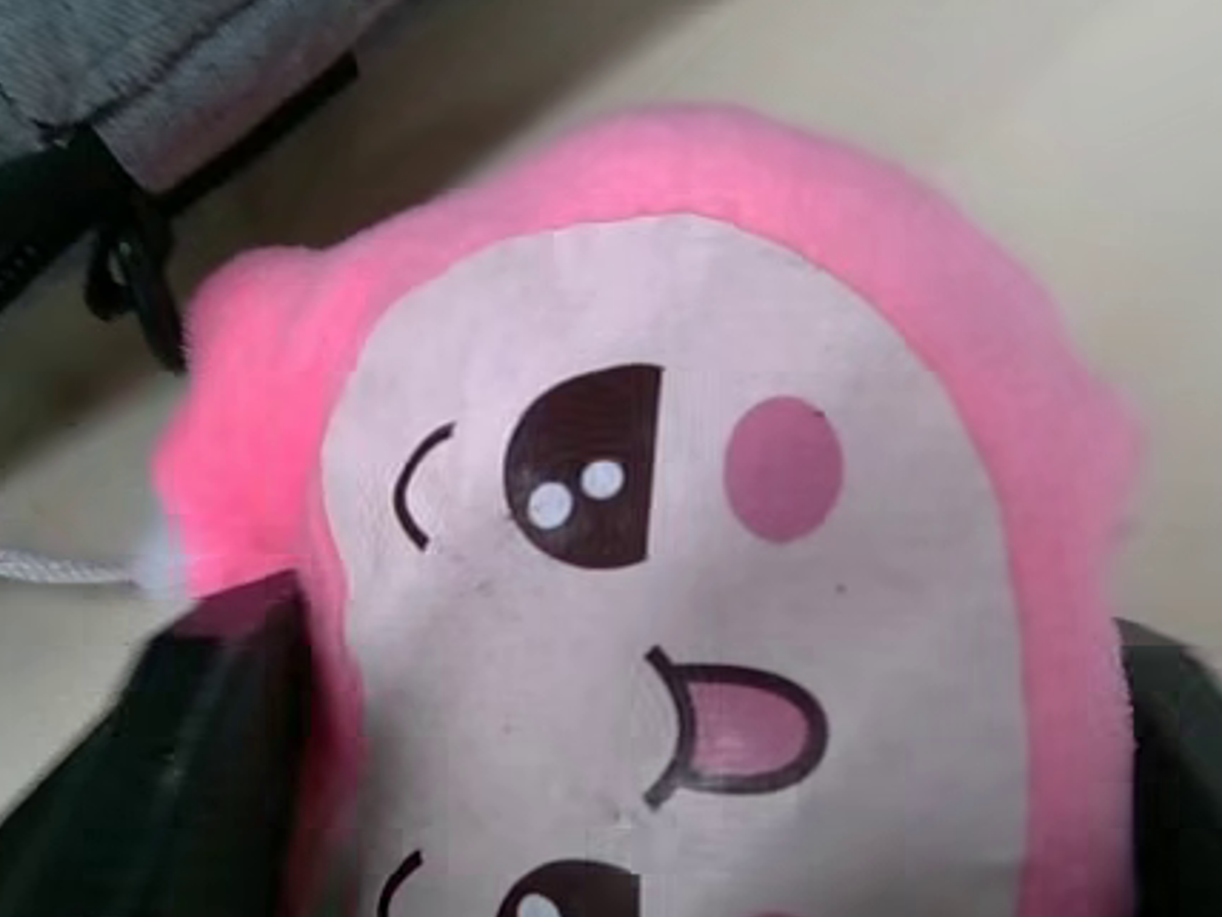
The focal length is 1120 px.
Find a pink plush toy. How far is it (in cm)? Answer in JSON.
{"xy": [689, 481], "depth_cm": 7.7}
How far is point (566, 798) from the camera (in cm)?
7.8
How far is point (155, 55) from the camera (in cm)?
9.9
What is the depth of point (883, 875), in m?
0.068
